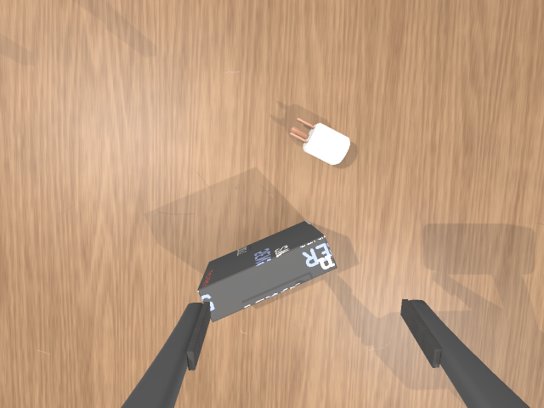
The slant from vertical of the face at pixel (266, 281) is 90 degrees.
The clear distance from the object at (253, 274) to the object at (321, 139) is 5.3 centimeters.
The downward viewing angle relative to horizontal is 83 degrees.
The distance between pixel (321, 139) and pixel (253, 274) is 11.6 centimeters.
